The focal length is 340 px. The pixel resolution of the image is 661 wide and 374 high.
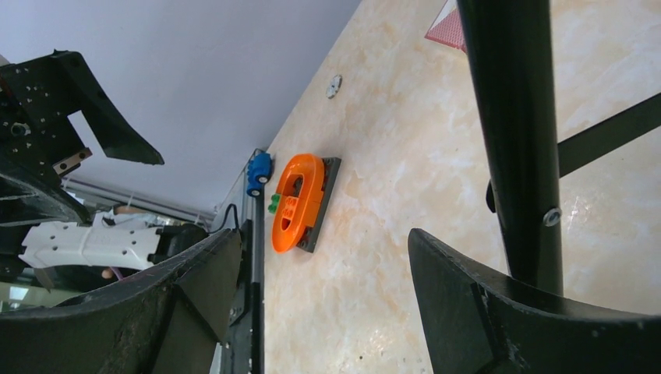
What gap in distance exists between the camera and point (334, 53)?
586mm

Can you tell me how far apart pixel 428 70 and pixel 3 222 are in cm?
39.8

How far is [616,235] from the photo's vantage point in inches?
6.68

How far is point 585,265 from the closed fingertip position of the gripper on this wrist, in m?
0.143

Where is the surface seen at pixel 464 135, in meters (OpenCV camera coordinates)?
(0.111, -0.044, 0.277)

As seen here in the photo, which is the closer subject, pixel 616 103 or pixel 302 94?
pixel 616 103

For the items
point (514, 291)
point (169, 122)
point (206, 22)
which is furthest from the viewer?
point (169, 122)

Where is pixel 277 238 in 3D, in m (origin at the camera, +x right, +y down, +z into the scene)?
(-0.074, 0.069, 0.472)

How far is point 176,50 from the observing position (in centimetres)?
62.5

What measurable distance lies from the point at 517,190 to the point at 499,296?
2.7 centimetres

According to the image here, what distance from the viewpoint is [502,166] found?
0.272 feet

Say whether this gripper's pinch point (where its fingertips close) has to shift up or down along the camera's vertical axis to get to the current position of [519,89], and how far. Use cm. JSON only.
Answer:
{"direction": "up", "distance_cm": 4.2}

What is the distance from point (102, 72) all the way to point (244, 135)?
11.52 inches

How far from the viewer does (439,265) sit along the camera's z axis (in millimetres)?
109

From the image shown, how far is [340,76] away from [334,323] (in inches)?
14.37

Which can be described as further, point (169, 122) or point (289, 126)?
point (169, 122)

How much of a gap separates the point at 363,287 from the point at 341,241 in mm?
70

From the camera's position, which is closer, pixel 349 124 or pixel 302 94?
pixel 349 124

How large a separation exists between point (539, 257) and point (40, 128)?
0.367 m

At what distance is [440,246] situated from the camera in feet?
0.386

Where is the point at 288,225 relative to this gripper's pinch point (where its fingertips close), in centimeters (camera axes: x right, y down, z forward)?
(-5.7, 3.1, 33.0)

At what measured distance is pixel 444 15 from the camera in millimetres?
314

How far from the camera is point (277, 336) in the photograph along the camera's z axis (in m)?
0.443

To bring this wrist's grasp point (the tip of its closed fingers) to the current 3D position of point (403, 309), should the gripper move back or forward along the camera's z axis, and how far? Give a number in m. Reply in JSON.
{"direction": "forward", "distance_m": 0.126}

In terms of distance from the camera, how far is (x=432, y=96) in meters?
0.327

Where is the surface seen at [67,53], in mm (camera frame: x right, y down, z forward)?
(-229, -118, 290)

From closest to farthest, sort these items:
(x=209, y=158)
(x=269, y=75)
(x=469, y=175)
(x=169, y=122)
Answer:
(x=469, y=175)
(x=269, y=75)
(x=169, y=122)
(x=209, y=158)
